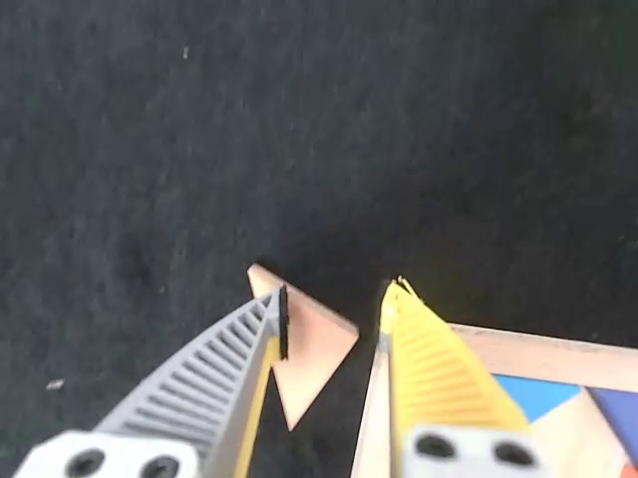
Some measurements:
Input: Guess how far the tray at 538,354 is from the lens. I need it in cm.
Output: Estimated at 13.1 centimeters.
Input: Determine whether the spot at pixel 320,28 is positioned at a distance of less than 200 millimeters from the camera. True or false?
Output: true
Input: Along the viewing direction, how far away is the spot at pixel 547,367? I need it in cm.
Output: Somewhere near 13.1 centimeters.
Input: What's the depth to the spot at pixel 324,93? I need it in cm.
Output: Close to 11.8 centimeters.
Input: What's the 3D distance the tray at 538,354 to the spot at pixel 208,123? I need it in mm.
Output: Just about 113 millimeters.
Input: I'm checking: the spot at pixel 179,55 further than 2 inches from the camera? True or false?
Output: true
